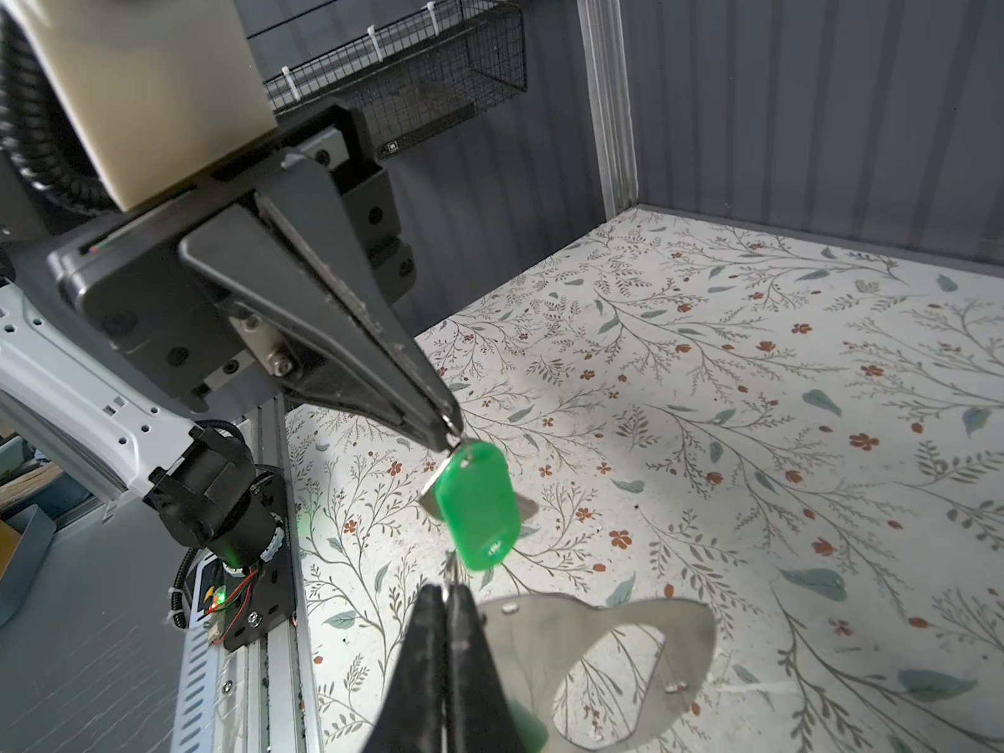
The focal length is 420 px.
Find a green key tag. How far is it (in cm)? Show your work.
Location: (475, 495)
Edges: (442, 516), (514, 494)
Span in pixels = √((514 - 442)² + (516 - 494)²) = 75 px
Physical span ≈ 2.1 cm
Depth = focal length · physical span / span in pixels = 420 · 2.1 / 75 = 11.8 cm
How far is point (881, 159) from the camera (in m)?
0.47
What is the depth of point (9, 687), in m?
0.46
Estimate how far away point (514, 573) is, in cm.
35.4
